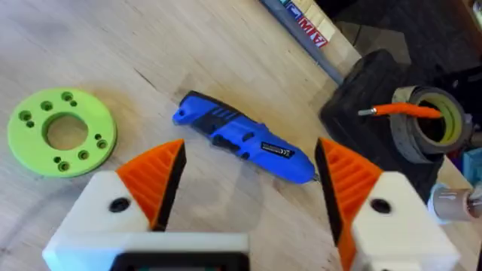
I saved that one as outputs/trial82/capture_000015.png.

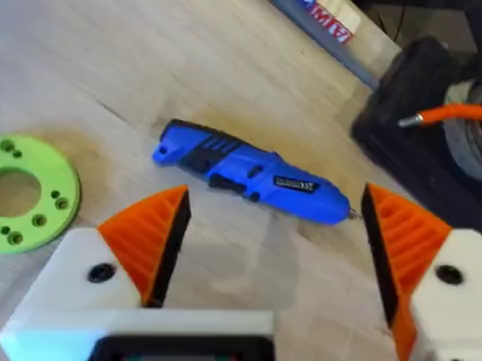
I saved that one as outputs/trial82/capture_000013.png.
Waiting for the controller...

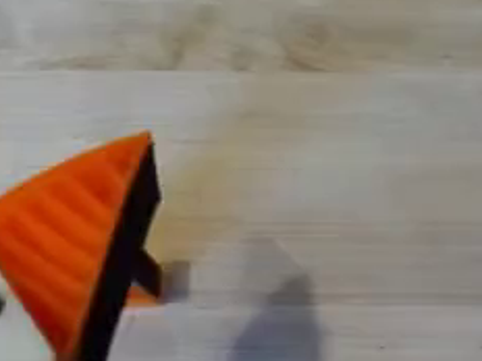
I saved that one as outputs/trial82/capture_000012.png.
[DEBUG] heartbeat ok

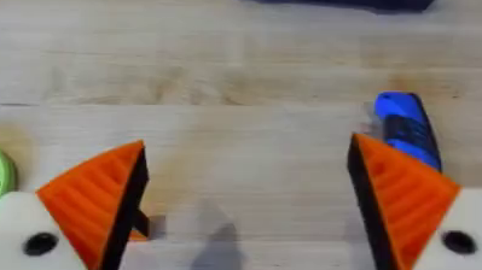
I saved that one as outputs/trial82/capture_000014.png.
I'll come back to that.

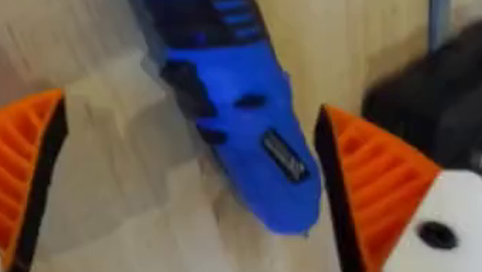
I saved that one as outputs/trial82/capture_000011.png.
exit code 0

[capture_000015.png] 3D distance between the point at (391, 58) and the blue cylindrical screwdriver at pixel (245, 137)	31 centimetres
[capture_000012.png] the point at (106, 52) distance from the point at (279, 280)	17 centimetres
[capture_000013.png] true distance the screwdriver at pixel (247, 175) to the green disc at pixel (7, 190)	19 centimetres
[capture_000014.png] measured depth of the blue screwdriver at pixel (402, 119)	41 centimetres
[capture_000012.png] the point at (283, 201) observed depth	43 centimetres
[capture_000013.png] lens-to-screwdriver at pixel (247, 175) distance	34 centimetres
